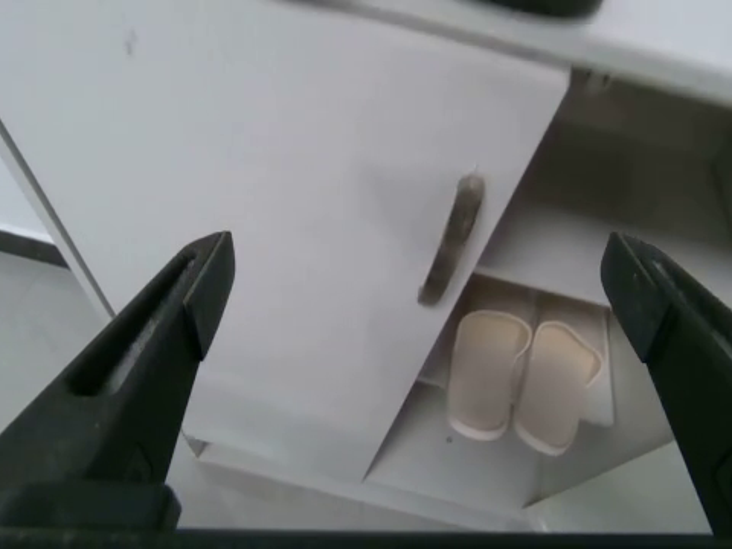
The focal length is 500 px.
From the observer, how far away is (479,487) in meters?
0.657

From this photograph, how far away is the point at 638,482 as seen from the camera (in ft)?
1.577

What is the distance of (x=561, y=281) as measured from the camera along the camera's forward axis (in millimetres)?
403

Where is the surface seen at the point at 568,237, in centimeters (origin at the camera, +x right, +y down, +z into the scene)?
(18.0, -3.3, 43.7)

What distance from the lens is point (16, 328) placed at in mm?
842

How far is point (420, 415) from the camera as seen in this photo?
70.0cm

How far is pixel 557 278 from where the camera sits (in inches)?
15.91

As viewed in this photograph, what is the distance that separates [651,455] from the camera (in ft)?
1.511

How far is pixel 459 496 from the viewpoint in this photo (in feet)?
2.115

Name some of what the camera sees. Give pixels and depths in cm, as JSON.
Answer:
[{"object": "shelf", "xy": [430, 449], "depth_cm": 67.5}]

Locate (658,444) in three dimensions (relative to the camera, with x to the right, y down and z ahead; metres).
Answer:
(0.276, 0.161, 0.459)

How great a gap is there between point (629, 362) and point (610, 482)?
0.425 ft
